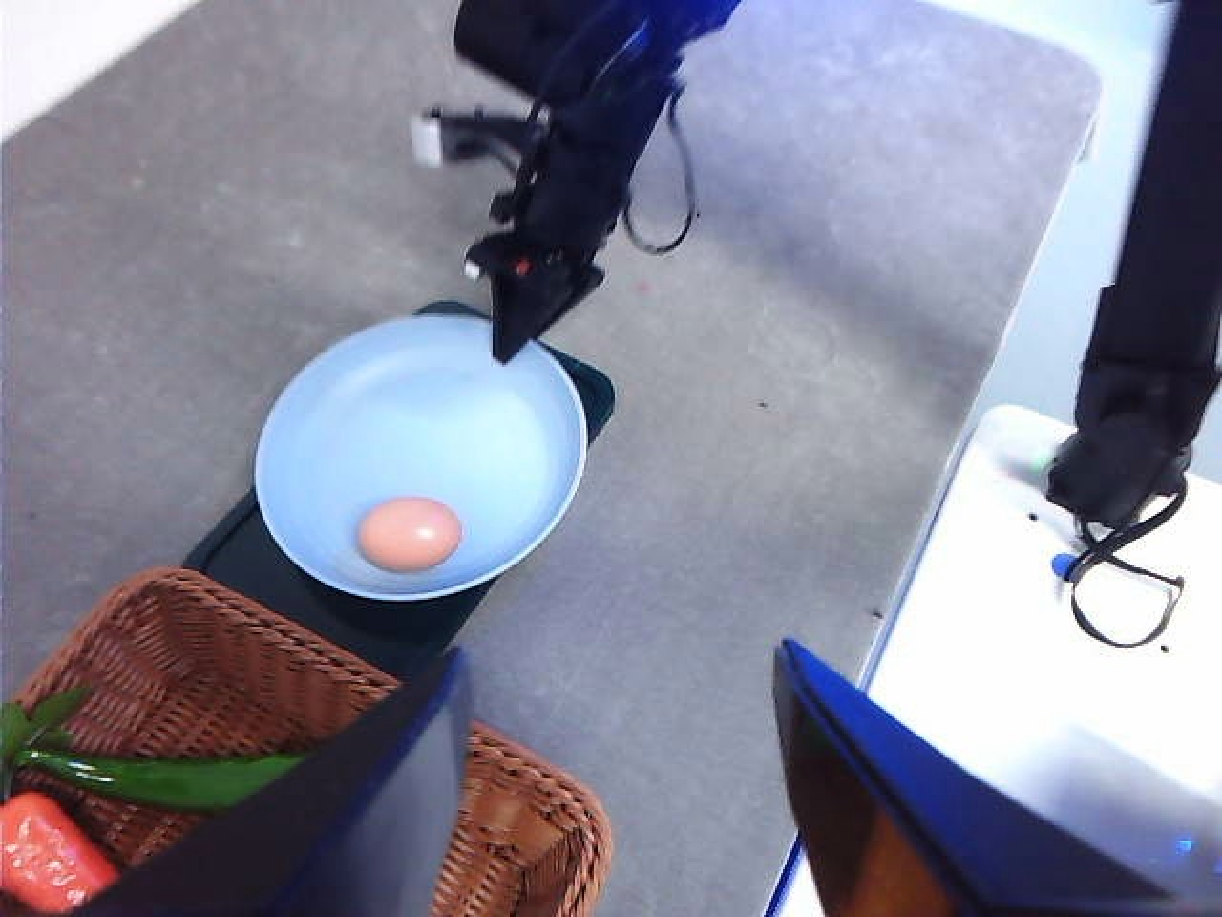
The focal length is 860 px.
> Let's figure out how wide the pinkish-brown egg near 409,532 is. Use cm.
About 5.9 cm.
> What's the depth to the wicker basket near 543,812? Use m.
Looks like 0.419 m.
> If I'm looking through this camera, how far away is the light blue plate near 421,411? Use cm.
It's about 59.2 cm away.
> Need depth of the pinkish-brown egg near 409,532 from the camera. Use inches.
Estimated at 19.8 in.
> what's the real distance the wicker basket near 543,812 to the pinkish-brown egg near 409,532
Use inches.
Straight line: 6.9 in.
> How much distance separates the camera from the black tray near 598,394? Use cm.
It's about 60.6 cm away.
